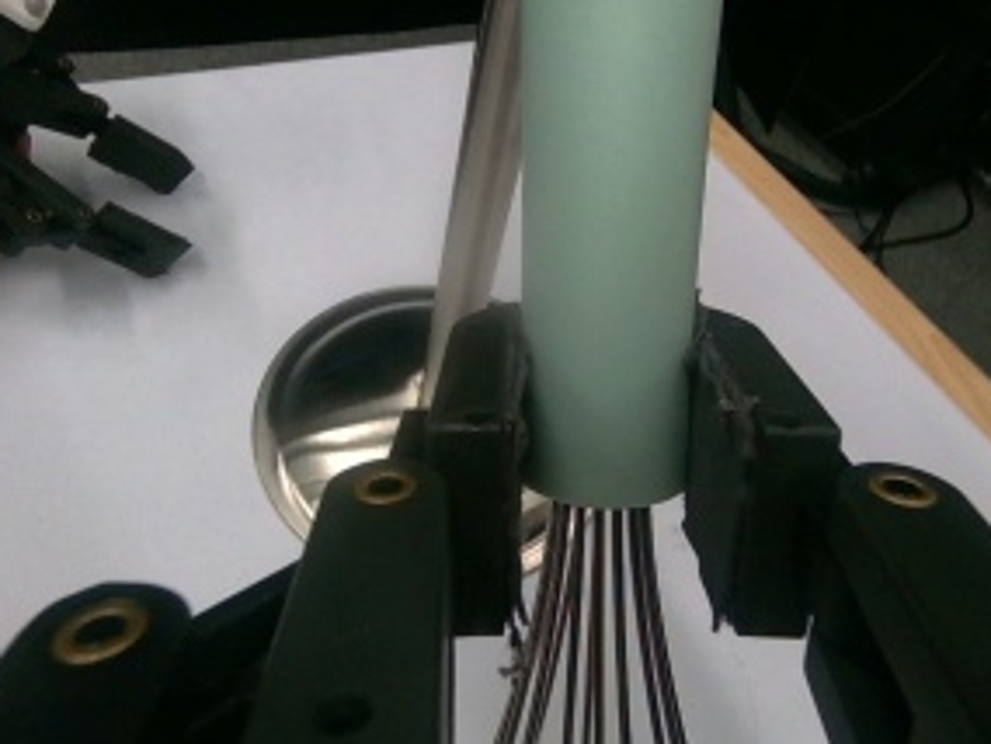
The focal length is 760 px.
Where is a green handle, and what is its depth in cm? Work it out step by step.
Pixel: (617, 217)
Endpoints: (523, 213), (700, 213)
Size in pixels = 700 - 523 = 177 px
True size: about 2.2 cm
Distance from the camera = focal length * true size / size in pixels = 760 * 2.2 / 177 = 9.4 cm
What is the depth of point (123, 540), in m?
0.264
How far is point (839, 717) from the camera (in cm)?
6.6
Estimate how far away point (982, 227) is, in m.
1.674
